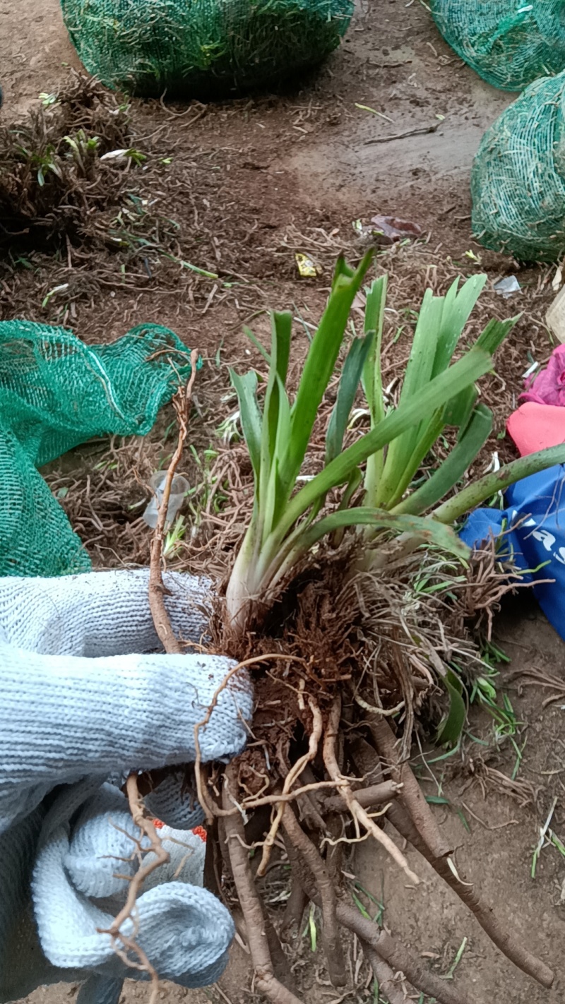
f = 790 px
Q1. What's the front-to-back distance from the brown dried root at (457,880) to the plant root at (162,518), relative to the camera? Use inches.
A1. My estimate is 1.7 in.

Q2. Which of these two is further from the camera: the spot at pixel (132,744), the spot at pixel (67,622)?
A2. I'd go with the spot at pixel (67,622).

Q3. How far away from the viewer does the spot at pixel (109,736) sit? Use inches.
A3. About 8.5 in from the camera.

